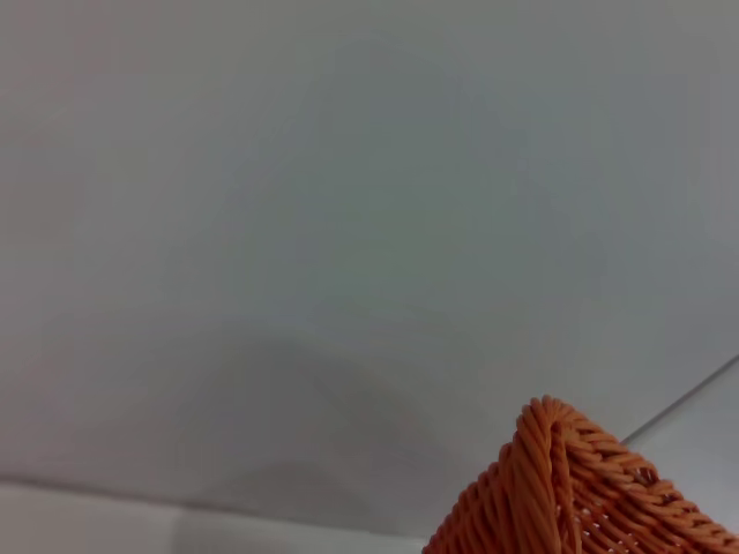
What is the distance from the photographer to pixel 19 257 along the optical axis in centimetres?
20.3

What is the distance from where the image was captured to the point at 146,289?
225 mm

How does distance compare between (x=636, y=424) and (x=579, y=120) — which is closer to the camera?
(x=579, y=120)

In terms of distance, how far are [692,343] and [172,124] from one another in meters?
0.280

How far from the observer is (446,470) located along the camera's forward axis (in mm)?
363

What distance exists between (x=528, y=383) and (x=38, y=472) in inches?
8.32

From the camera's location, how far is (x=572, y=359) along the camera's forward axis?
0.328m

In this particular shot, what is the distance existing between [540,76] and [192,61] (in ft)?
0.338

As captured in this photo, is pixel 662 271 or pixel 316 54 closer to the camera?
pixel 316 54

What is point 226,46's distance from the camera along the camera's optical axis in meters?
0.176

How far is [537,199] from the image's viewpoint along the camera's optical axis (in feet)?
0.819

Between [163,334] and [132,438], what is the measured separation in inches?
2.30

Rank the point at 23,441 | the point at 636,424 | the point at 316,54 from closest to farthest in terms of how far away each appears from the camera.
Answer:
the point at 316,54 → the point at 23,441 → the point at 636,424

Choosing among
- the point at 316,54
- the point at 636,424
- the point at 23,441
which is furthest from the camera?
the point at 636,424

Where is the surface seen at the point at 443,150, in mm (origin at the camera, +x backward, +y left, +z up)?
(-221, -26, 41)

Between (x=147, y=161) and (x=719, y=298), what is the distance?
0.270 metres

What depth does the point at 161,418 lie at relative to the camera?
10.69 inches

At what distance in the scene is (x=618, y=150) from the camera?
0.247 meters

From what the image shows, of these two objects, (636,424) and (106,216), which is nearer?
(106,216)

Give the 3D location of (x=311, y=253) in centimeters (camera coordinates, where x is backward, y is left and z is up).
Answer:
(-23.4, 1.7, 0.9)

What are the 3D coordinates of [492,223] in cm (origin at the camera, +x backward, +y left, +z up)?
(-25.1, -4.7, 2.0)

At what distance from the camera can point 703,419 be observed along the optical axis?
412 mm

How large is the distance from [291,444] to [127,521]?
0.239 feet
